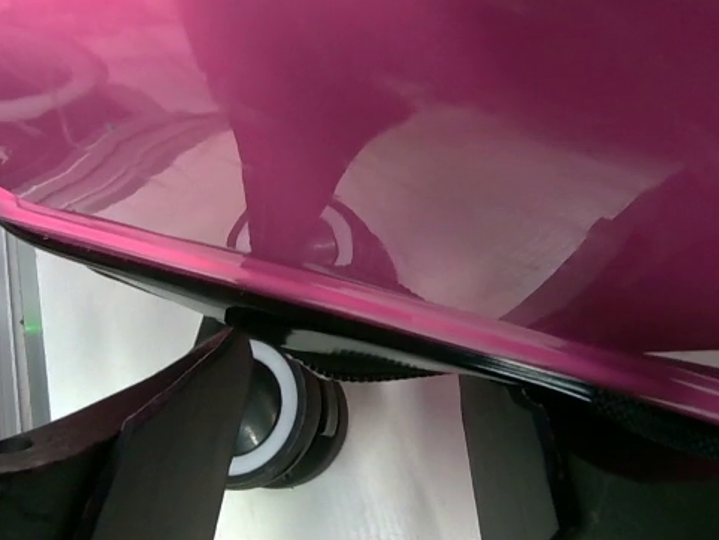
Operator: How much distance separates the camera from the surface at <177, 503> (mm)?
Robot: 98 millimeters.
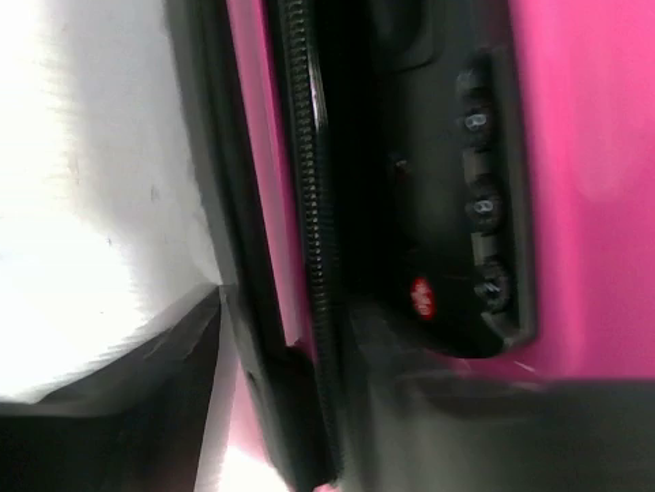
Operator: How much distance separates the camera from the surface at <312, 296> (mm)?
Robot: 131 millimeters.
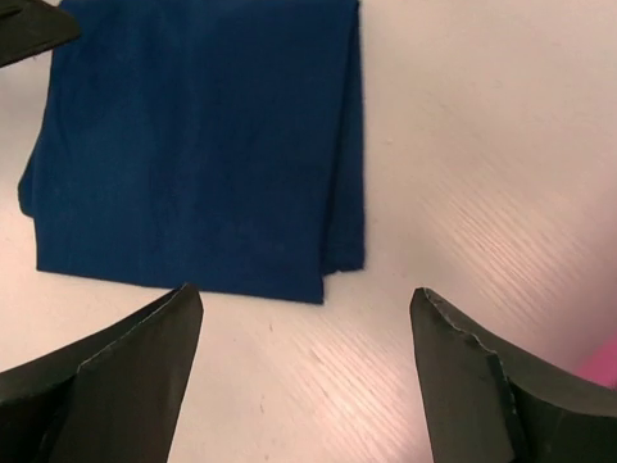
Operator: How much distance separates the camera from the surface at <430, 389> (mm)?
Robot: 126 millimeters.
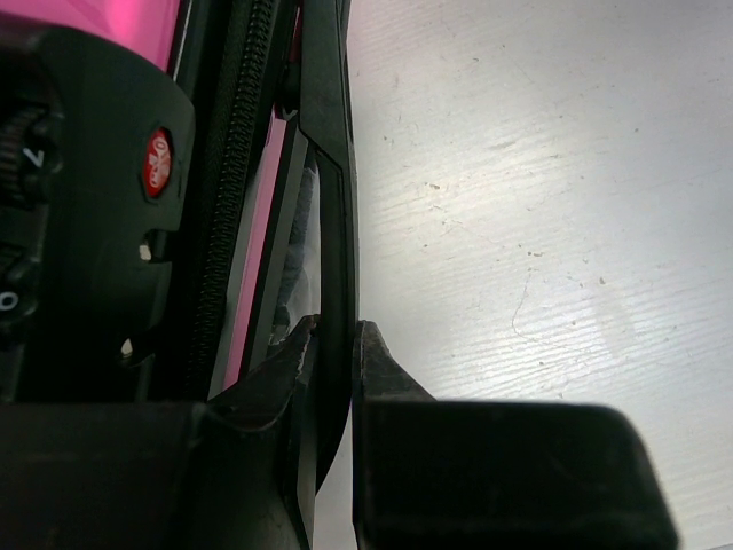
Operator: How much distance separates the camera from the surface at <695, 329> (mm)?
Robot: 205 millimeters.
